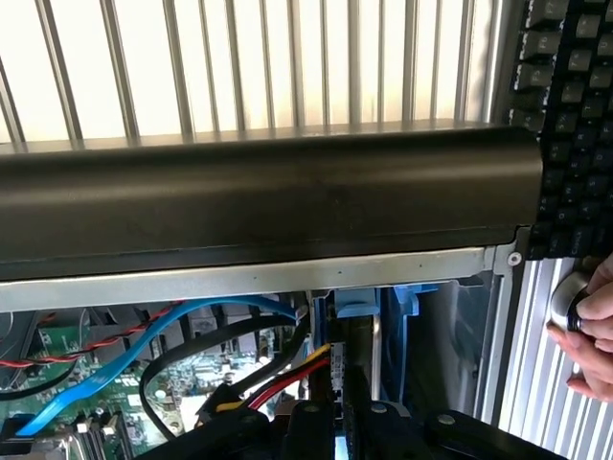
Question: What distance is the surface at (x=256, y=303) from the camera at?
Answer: 19.1 centimeters

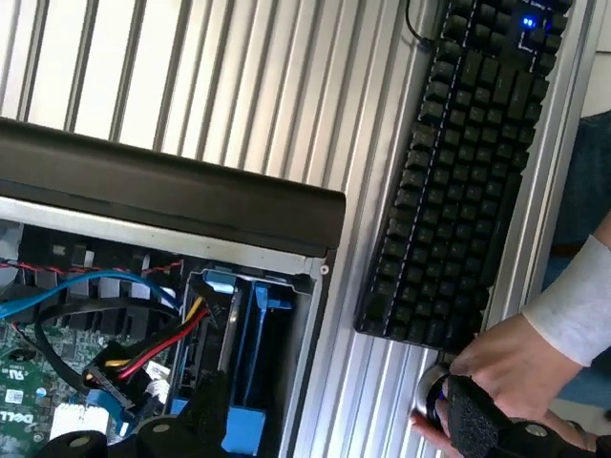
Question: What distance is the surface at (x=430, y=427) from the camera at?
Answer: 37.9 centimeters

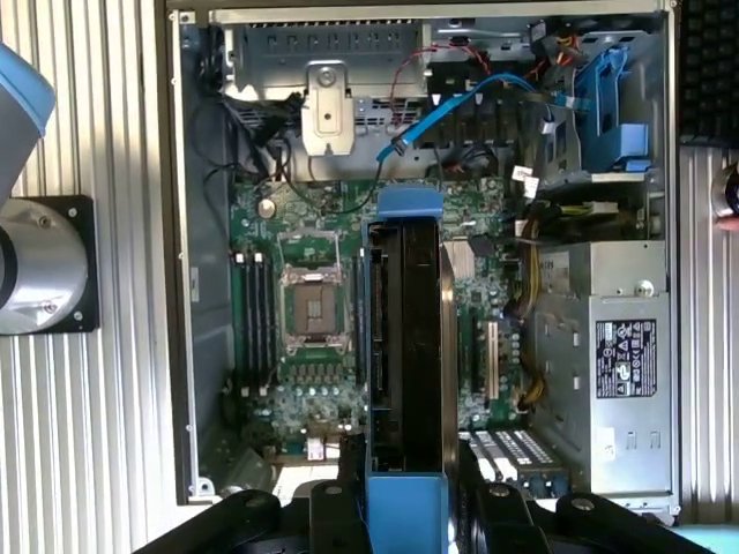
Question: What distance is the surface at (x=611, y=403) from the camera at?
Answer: 37.2 centimeters

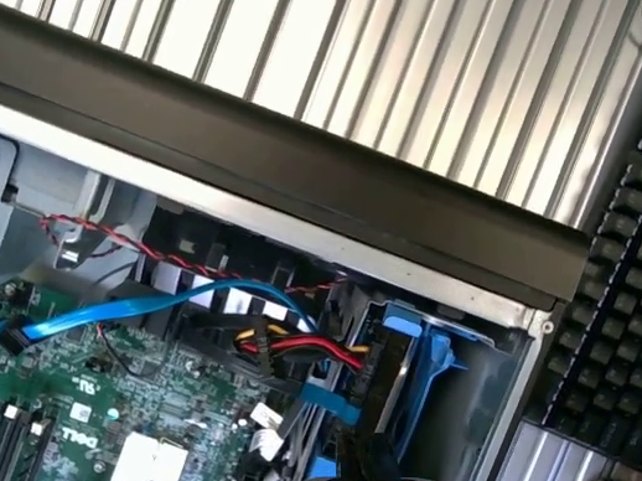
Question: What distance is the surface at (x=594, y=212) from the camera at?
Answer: 36.2 centimeters

